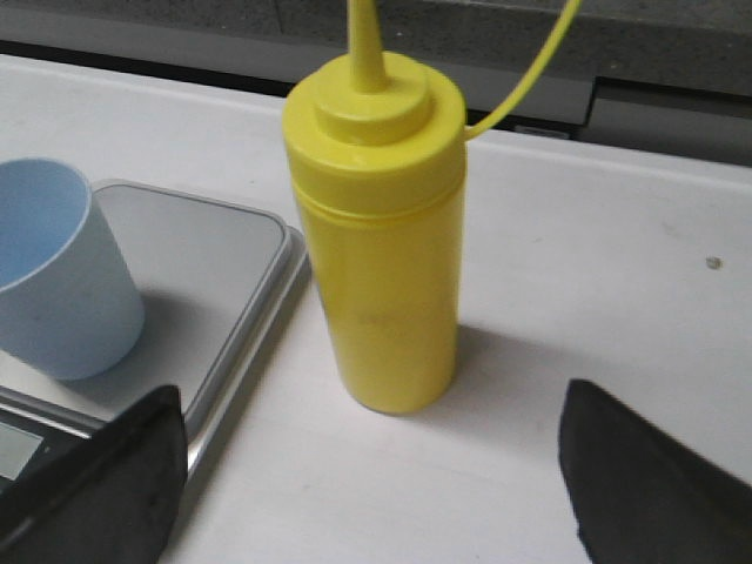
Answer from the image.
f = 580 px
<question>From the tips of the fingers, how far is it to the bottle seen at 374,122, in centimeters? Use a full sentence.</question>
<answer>The Euclidean distance from the gripper fingertips to the bottle seen at 374,122 is 9.0 centimeters.</answer>
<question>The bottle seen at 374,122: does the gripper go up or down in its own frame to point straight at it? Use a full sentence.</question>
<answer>For pointing at the bottle seen at 374,122, the required vertical shift in the tool frame is up.</answer>
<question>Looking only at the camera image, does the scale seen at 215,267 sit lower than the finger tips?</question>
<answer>No.</answer>
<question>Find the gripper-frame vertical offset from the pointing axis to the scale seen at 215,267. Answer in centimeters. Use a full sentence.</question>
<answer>The up/down offset of the scale seen at 215,267 from the tool axis, in gripper coordinates, is 4.0 centimeters down.</answer>
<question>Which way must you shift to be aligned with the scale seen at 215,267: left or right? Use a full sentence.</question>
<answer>Compared with the jaws, the scale seen at 215,267 is off to the left.</answer>
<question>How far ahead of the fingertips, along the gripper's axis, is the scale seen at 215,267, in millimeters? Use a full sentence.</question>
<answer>Only counting the approach direction, the scale seen at 215,267 is forward of the fingertip plane by 198 millimeters.</answer>
